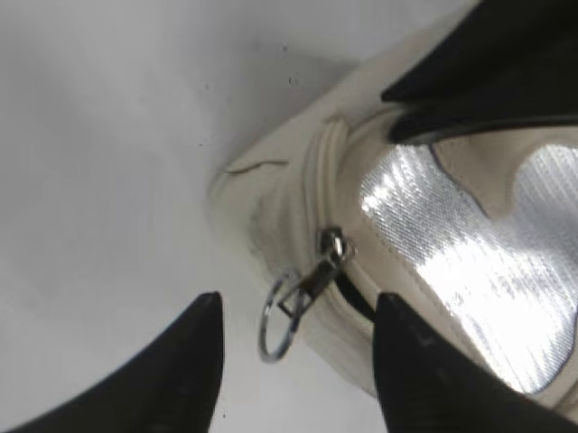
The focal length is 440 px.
what in-plane offset gets the end effector aligned with the small silver slider at column 332, row 248 in the wrist cam view Answer: About 0.010m right and 0.019m up.
How far laterally do the gripper fingers have to travel to be aligned with the zipper at column 317, row 194? Answer: 0.005m right, approximately.
How far should the end effector advance along its axis to be level with the zipper at column 317, row 194? Answer: About 0.020m along the axis.
